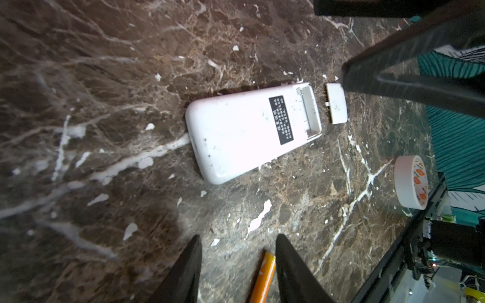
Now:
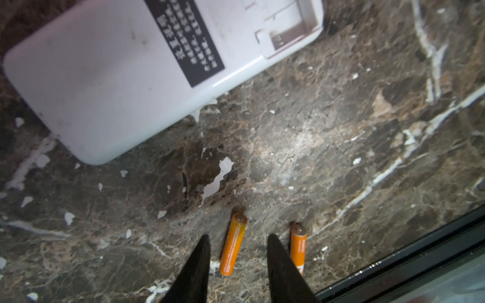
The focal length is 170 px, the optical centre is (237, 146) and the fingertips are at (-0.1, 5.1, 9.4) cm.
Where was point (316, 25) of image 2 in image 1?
[319, 131]
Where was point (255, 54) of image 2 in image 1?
[303, 137]
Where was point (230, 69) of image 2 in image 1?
[294, 143]
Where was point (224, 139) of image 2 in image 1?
[270, 186]
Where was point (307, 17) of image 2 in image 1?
[313, 128]
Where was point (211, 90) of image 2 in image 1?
[286, 148]
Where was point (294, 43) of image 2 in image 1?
[312, 137]
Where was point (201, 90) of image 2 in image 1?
[283, 147]
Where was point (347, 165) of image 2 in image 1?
[322, 223]
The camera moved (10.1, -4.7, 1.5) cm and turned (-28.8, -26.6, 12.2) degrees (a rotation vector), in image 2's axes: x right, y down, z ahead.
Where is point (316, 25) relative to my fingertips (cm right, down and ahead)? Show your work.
In image 1: (319, 131)
Lens distortion: small
Without the rotation = (319, 131) rotated by (28.8, 26.6, -12.2) degrees = (494, -62)
Disparity in x = 494 − 316 = 178 px
Pixels from centre = 494 − 237 = 257 px
Depth = (focal length × move right − pixels from centre × move ahead) / disparity = (170 × 10.1 − 257 × 1.5) / 178 = (1717 − 385.5) / 178 = 1331.5 / 178 = 7.5 cm
Right of the camera ≈ 3.5 cm
Down from the camera ≈ -5.0 cm
Offset = (right, down, depth) − fingertips = (3.5, -5.0, 7.5) − (-0.1, 5.1, 9.4) = (3.6, -10.1, -1.9) cm
Between the fingers? no
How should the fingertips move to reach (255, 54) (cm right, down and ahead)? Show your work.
In image 1: (303, 137)
Lens distortion: small
Without the rotation = (303, 137) rotated by (28.8, 26.6, -12.2) degrees = (446, -29)
Disparity in x = 446 − 255 = 191 px
Pixels from centre = 446 − 237 = 209 px
Depth = (focal length × move right − pixels from centre × move ahead) / disparity = (170 × 10.1 − 209 × 1.5) / 191 = (1717 − 313.5) / 191 = 1403.5 / 191 = 7.3 cm
Right of the camera ≈ 0.8 cm
Down from the camera ≈ -3.7 cm
Offset = (right, down, depth) − fingertips = (0.8, -3.7, 7.3) − (-0.1, 5.1, 9.4) = (0.9, -8.8, -2.1) cm
Between the fingers? no
